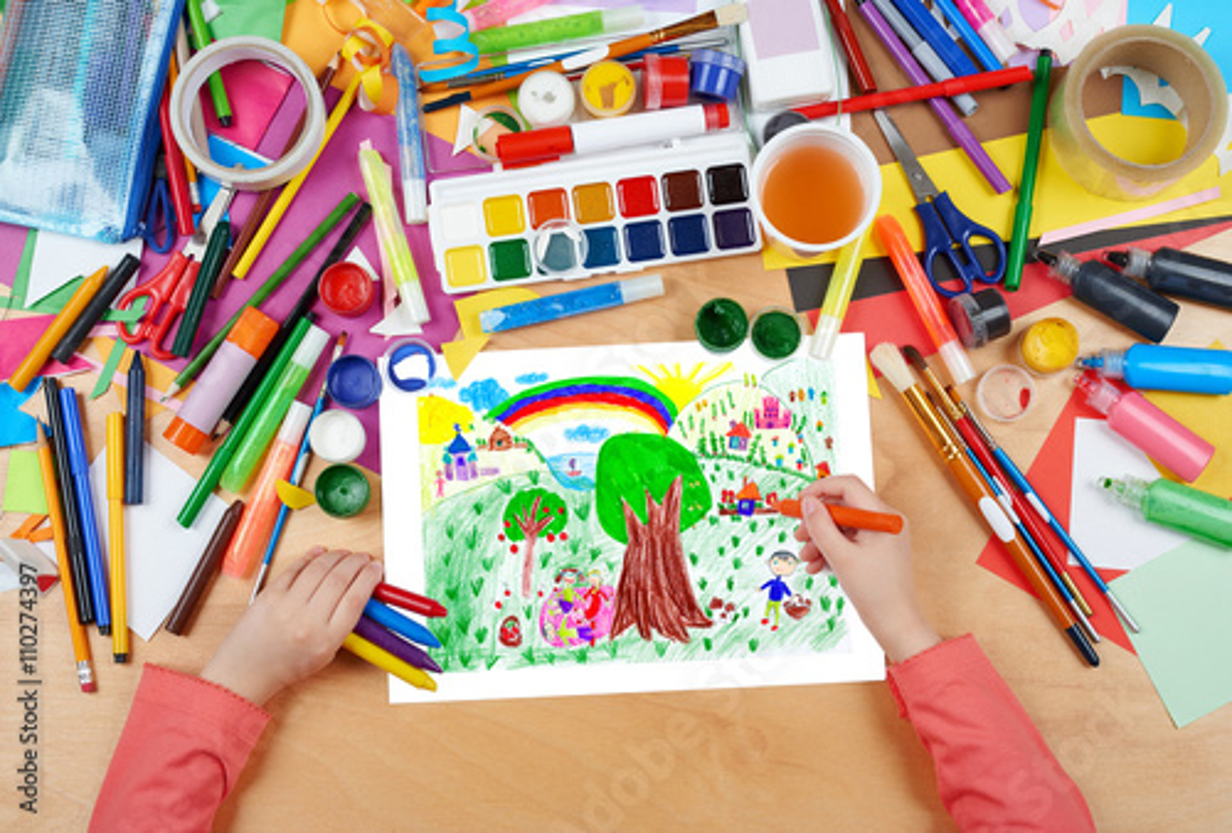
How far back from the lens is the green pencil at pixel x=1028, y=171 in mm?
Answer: About 814 mm.
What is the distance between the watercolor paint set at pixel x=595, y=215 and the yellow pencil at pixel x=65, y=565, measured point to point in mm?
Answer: Estimated: 384 mm.
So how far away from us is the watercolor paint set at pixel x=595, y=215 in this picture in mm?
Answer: About 816 mm.
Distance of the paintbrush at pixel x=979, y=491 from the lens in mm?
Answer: Estimated at 800 mm.
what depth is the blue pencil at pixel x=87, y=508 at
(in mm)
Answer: The blue pencil at pixel x=87, y=508 sits about 805 mm away.
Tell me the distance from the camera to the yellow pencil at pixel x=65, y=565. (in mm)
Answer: Approximately 801 mm.
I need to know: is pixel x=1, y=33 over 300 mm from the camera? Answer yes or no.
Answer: yes
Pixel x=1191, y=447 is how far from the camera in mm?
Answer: Pixel x=1191, y=447 sits about 799 mm away.
